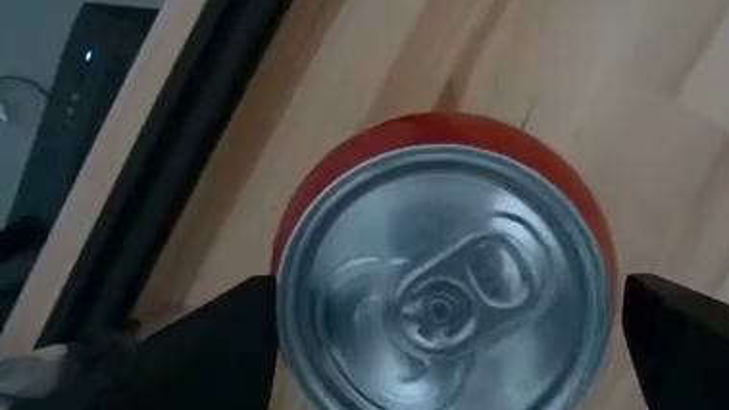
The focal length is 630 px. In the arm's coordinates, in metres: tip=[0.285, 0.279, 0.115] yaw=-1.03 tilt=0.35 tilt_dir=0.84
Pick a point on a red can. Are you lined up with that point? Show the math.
Red can: pixel (441, 291)
Going straight down, the gripper lands at: (446, 305)
Error right in the image ≈ -0.002 m
Error up in the image ≈ 0.003 m
Image right, in the arm's axes = (cos(yaw), sin(yaw)) = (cos(-1.03), sin(-1.03)) = (0.515, -0.857)
Image up, in the arm's axes = (-sin(yaw), cos(yaw)) = (0.857, 0.515)
Move = error right × image right + error up × image up = -0.002 × (0.515, -0.857) + 0.003 × (0.857, 0.515) = (0.002, 0.003) m
Goal = tip + move = (0.285, 0.279) + (0.002, 0.003) = (0.287, 0.282) m
Distance to move = √(0.002² + 0.003²) = 0.004 m
Lined up (within 0.02 m)? 0.004 < 0.02, so yes
